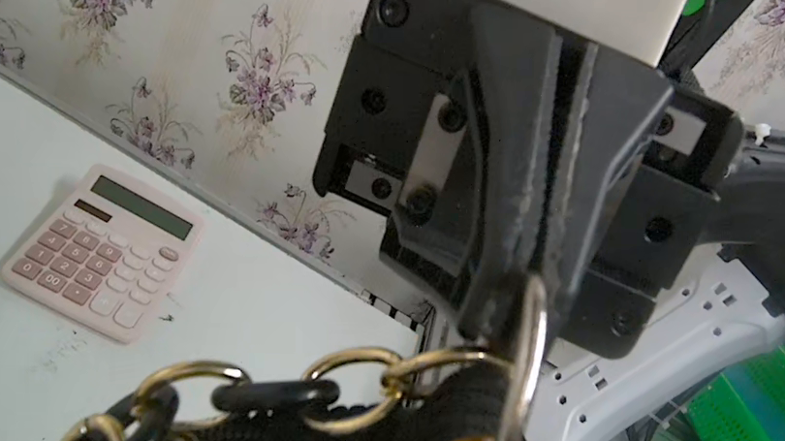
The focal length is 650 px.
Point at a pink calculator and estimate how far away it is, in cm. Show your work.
Location: (100, 263)
Edge pixels: (45, 217), (173, 286)
Size in the image = sqrt((173 - 45)**2 + (286 - 217)**2) = 145 px
Actual size ~ 12.3 cm
Distance = focal length * actual size / size in the image = 650 * 12.3 / 145 = 55.1 cm
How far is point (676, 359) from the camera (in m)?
0.452
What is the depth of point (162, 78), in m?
0.785
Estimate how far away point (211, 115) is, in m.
0.795
